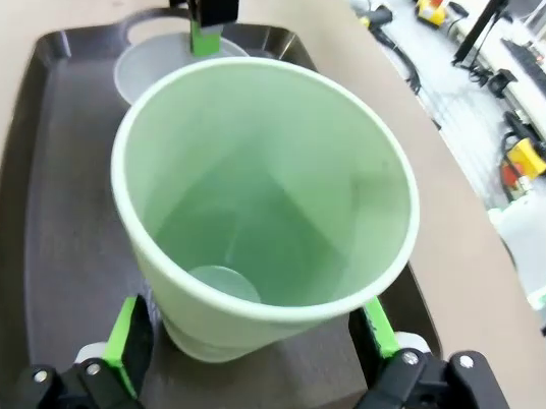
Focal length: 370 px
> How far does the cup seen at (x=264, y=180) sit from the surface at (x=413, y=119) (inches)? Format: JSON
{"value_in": 12.8}
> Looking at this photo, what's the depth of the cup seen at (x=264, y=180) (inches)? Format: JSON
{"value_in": 5.7}
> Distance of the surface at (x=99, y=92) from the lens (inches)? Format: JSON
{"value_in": 12.1}
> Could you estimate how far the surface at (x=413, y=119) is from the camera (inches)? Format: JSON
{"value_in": 16.1}
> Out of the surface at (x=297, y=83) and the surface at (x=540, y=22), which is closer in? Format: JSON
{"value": "surface at (x=297, y=83)"}
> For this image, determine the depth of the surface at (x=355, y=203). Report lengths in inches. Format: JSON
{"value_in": 4.9}
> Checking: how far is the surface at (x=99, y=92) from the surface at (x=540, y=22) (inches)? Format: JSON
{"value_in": 128.7}
